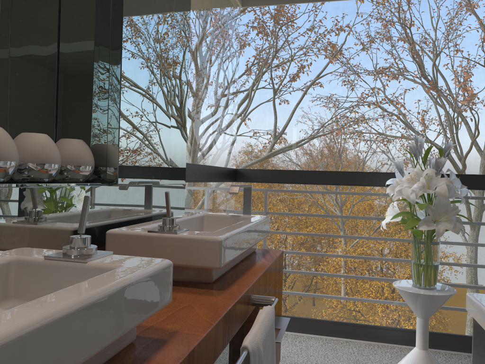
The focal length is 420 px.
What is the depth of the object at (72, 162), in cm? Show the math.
Opposite edges: (74, 138), (74, 182)
True size ≈ 13.2 cm
Size in the image = 182 − 138 = 44 px
Depth = focal length × true size ÷ size in the image = 420 × 13.2 ÷ 44 = 126.0 cm
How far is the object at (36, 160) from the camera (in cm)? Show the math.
Opposite edges: (36, 132), (36, 181)
True size ≈ 13.2 cm
Size in the image = 181 − 132 = 49 px
Depth = focal length × true size ÷ size in the image = 420 × 13.2 ÷ 49 = 113.1 cm
